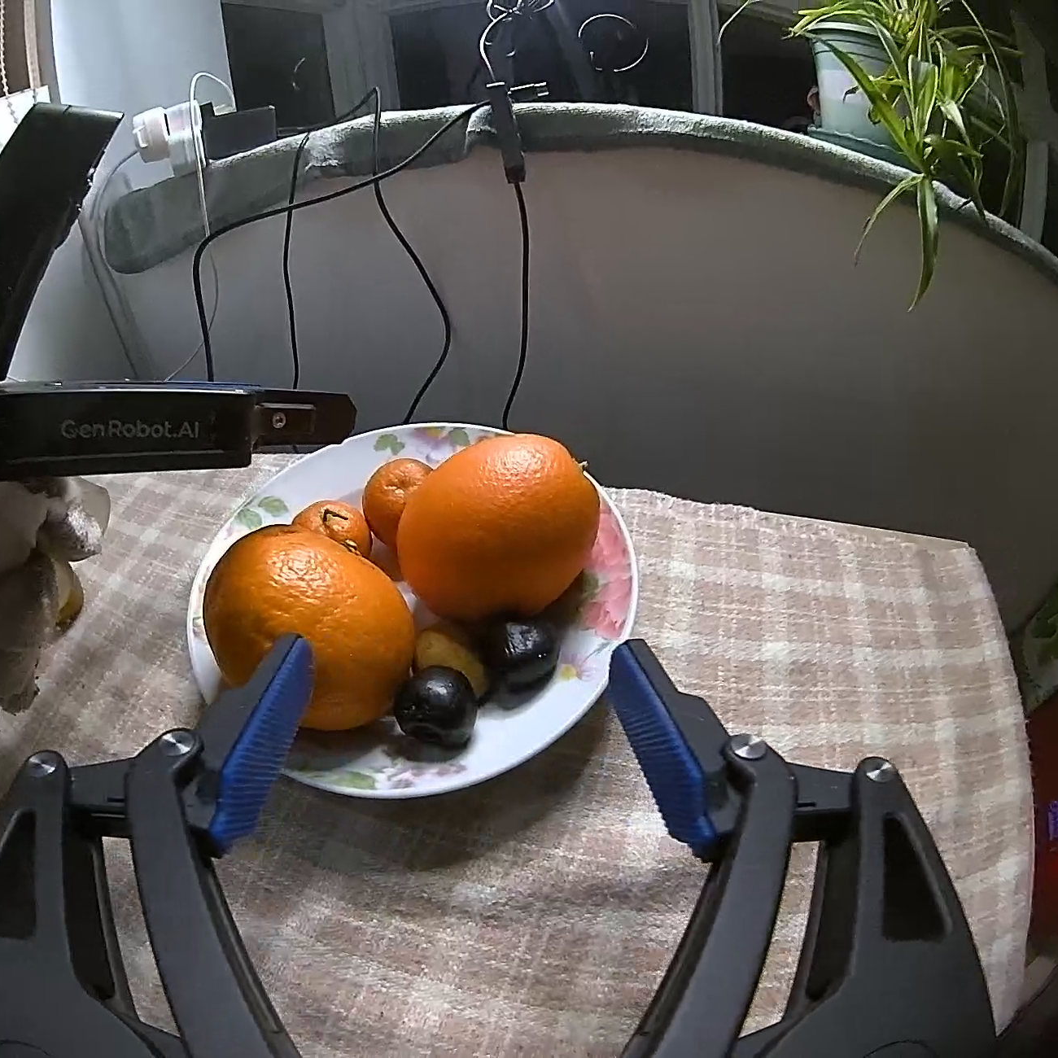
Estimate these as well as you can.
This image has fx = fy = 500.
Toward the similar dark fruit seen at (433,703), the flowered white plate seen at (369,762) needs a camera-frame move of 2.0 centimetres to the right, 2.1 centimetres up and 0.1 centimetres back.
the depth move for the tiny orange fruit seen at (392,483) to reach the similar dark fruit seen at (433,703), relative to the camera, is closer
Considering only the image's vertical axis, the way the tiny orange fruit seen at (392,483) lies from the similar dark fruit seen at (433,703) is up.
